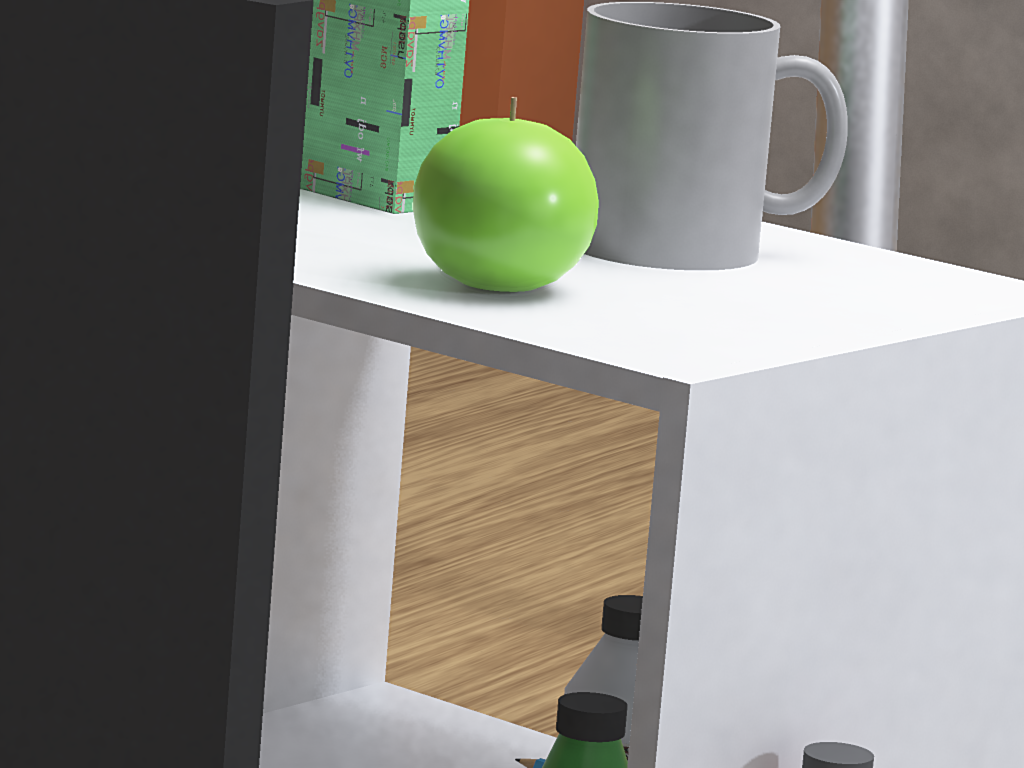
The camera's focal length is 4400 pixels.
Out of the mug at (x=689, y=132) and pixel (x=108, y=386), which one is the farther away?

mug at (x=689, y=132)

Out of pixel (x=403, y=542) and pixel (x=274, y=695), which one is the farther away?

pixel (x=403, y=542)

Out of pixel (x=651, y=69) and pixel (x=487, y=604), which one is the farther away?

pixel (x=487, y=604)

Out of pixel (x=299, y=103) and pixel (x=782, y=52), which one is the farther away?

pixel (x=782, y=52)

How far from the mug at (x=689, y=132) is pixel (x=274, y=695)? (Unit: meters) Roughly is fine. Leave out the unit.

0.4

